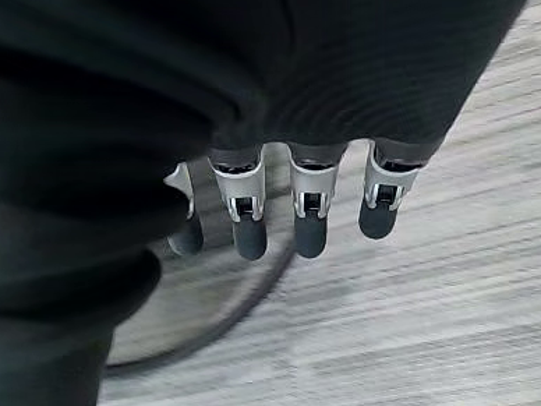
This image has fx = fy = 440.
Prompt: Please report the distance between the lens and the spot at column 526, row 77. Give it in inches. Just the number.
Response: 25.5

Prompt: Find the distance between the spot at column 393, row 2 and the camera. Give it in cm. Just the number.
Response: 6.8

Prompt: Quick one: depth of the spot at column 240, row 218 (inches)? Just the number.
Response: 11.4

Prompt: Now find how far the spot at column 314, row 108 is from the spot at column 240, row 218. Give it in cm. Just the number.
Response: 20.4

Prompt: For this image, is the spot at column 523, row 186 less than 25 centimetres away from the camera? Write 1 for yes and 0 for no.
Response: 0

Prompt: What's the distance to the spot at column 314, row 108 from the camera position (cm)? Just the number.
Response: 8.9

